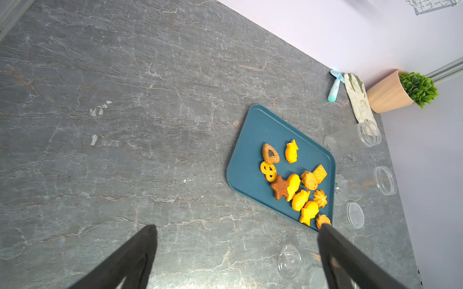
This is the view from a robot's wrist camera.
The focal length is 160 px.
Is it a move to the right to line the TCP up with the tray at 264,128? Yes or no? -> yes
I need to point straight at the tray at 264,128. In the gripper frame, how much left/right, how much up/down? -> right: 3.1 inches, down: 2.7 inches
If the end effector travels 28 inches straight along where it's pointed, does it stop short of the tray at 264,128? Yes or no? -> no
